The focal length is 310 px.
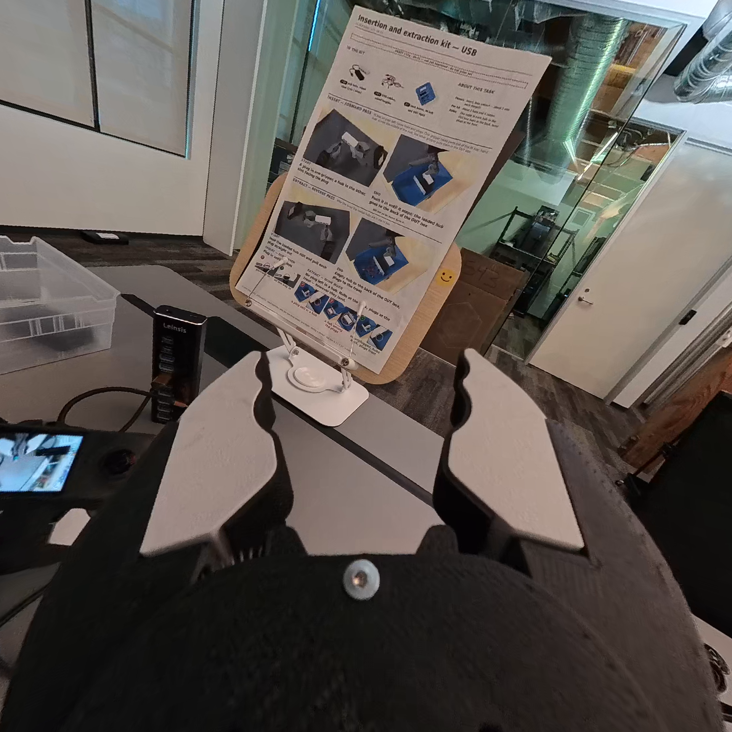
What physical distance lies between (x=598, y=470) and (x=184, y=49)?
387.2 centimetres

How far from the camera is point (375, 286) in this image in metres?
0.448

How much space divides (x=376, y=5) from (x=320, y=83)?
92.6cm

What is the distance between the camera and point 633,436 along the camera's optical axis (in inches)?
95.83

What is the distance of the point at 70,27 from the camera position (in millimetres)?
1951

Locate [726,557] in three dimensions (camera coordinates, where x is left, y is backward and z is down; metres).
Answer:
(-0.696, -0.593, 0.369)

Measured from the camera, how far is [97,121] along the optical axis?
7.404ft

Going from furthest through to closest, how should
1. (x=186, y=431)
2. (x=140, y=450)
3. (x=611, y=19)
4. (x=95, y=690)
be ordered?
(x=611, y=19), (x=140, y=450), (x=186, y=431), (x=95, y=690)

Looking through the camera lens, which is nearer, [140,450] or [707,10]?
[140,450]

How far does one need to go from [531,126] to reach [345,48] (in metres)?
6.197

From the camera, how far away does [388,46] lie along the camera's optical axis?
41.9 centimetres

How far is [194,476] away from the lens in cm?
7.2

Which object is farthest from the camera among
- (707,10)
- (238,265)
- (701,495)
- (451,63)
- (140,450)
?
(707,10)

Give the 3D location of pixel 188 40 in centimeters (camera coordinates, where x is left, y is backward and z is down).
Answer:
(143.8, -249.3, -263.8)

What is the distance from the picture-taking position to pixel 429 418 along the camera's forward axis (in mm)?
1984

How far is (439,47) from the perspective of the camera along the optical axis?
0.400 m

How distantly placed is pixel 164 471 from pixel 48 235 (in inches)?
130.81

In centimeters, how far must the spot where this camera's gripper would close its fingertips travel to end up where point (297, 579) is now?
10.4

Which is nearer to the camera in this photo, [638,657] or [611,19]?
[638,657]

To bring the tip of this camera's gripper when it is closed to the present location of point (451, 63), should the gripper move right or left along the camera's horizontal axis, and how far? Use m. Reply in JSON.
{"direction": "right", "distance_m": 0.112}

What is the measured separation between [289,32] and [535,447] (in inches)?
157.35

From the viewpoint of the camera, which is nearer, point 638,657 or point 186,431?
point 638,657

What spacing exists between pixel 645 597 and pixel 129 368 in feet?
1.957

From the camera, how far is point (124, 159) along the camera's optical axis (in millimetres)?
2455

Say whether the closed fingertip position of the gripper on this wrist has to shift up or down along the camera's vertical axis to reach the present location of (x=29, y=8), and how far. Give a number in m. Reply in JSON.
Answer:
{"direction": "up", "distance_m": 2.075}

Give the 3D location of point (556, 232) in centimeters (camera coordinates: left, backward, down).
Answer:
(-229.3, -370.5, -160.8)

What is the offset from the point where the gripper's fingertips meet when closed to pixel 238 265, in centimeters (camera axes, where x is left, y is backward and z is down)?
(21.5, -37.3, -16.3)
